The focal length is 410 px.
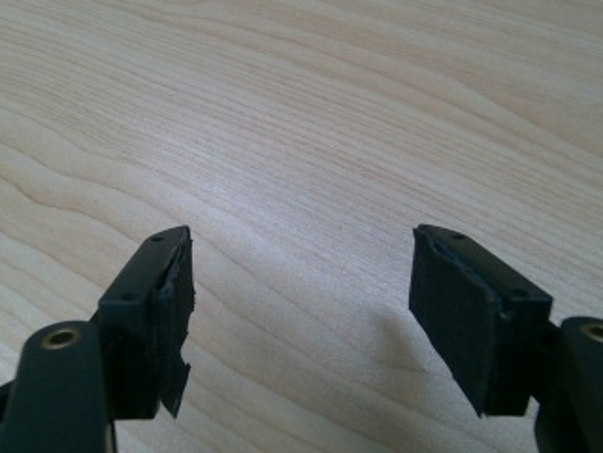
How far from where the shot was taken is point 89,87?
0.17 metres

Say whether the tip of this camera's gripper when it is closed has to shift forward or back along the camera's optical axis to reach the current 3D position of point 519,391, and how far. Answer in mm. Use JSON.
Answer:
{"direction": "back", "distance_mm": 40}

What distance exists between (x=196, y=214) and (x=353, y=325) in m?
0.07

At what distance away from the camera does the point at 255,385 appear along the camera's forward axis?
0.11 meters

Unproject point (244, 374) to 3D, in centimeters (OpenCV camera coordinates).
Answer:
(-1.7, 4.2, 11.6)

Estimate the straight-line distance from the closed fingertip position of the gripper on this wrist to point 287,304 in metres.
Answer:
0.02

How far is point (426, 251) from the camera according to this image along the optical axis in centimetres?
9.2

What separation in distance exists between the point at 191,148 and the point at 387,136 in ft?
0.25

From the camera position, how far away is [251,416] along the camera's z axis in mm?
111

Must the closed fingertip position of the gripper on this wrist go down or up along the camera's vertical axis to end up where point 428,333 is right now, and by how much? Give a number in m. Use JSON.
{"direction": "down", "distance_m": 0.017}

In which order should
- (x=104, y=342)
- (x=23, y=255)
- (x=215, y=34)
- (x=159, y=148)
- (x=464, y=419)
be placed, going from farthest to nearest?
(x=215, y=34), (x=159, y=148), (x=23, y=255), (x=464, y=419), (x=104, y=342)

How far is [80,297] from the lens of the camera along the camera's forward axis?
127 mm

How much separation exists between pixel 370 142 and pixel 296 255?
5.4 cm

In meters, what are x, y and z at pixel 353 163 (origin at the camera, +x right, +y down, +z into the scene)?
(0.019, -0.023, 0.152)

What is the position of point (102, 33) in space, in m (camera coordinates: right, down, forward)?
(-0.098, -0.096, 0.194)

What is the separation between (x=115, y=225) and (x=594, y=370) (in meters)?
0.13

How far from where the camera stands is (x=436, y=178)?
148 mm

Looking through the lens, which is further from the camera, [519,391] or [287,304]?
[287,304]

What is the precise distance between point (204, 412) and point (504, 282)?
8.3 cm

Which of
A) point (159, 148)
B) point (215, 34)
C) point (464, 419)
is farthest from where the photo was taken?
point (215, 34)

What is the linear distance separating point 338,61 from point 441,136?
5.7 centimetres

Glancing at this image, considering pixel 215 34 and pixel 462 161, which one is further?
pixel 215 34

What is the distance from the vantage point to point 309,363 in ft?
0.39

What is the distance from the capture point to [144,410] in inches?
2.64

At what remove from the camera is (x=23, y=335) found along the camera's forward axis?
4.75 inches

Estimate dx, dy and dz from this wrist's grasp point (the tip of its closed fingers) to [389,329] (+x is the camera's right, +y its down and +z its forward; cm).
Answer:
(2.6, 2.4, 1.0)
